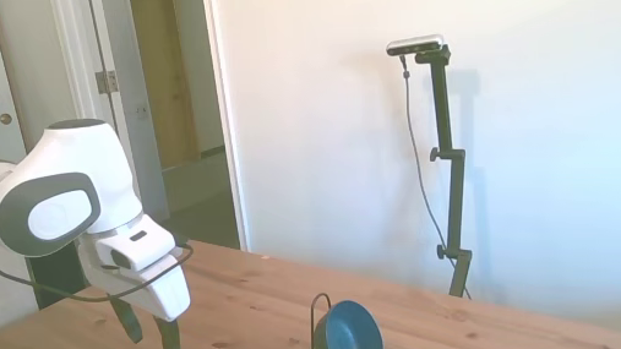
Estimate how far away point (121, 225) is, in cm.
59.0
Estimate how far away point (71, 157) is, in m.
0.540
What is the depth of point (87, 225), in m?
0.543
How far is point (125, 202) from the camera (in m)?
0.595
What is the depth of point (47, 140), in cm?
54.5
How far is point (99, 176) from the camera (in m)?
0.562
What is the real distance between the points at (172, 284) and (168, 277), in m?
0.011
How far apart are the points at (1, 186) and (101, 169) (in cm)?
10.5
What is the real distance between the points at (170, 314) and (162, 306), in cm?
1.4
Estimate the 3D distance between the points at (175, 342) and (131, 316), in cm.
9.3
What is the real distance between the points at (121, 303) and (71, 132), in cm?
28.0
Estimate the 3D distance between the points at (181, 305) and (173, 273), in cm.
4.4
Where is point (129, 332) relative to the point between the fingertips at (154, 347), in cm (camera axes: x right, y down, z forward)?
-4.1, -1.8, 1.1
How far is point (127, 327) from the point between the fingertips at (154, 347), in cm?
5.0
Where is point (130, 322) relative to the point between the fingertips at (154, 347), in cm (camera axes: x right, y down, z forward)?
-3.9, -3.3, 1.1
